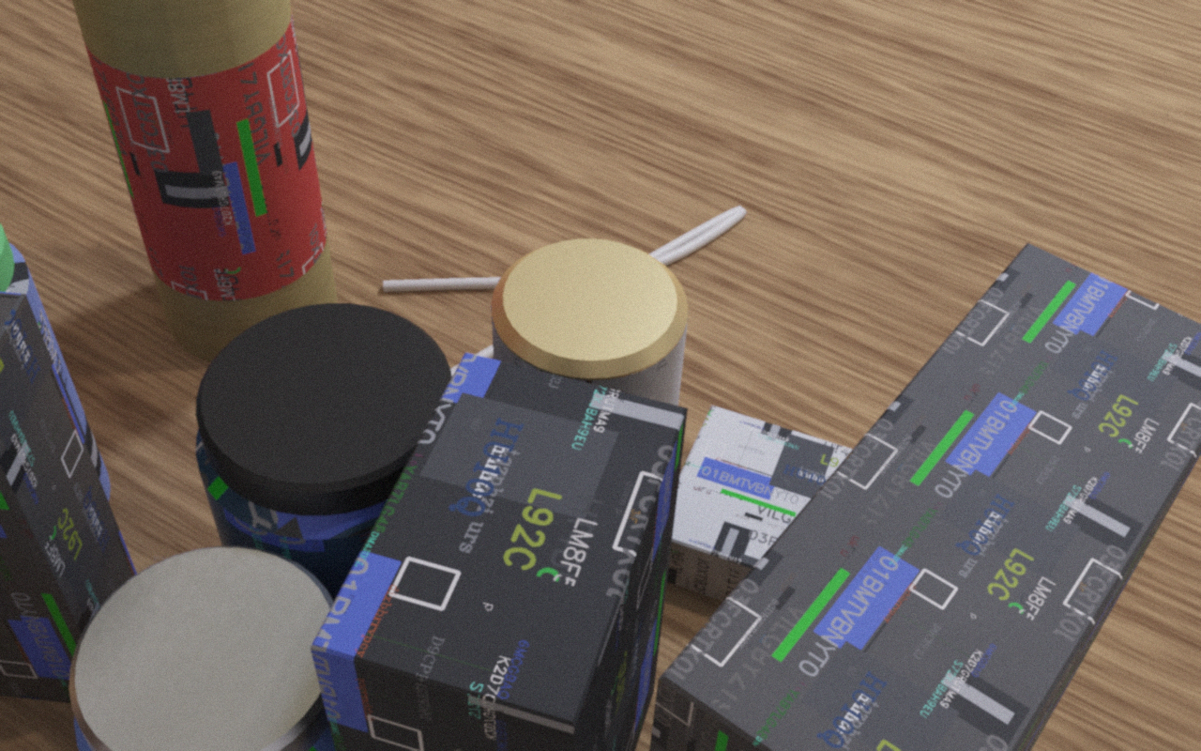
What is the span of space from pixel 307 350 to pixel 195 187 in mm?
128

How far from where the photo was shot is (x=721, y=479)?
514mm

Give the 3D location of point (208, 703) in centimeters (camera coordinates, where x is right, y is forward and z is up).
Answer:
(-10.4, 35.4, -8.7)

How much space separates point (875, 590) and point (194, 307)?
15.14 inches

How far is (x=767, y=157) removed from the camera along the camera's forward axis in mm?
694

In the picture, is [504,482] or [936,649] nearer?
[936,649]

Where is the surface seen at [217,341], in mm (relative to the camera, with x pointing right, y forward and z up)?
(-164, 573, 15)

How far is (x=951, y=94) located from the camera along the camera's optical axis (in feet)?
2.415

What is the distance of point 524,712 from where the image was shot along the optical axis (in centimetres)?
30.4

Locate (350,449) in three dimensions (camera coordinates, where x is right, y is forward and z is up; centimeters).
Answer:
(-7.3, 39.2, -2.2)

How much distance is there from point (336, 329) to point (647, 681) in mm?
156

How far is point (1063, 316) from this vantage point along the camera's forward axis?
12.06 inches

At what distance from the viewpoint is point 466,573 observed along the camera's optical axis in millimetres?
327

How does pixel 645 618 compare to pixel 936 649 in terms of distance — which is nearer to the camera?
pixel 936 649

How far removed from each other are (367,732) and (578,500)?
0.259 feet

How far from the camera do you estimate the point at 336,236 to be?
643mm

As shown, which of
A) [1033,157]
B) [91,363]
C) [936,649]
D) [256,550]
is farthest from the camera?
[1033,157]

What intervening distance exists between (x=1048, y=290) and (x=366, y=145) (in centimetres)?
45.1

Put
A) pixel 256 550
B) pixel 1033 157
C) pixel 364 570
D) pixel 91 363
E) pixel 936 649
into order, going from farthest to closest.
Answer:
pixel 1033 157 > pixel 91 363 > pixel 256 550 > pixel 364 570 > pixel 936 649

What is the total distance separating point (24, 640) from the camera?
1.450 ft

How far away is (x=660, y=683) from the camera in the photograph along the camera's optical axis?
0.793 feet

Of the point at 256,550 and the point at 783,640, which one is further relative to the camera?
the point at 256,550

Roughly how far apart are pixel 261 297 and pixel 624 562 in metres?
0.282
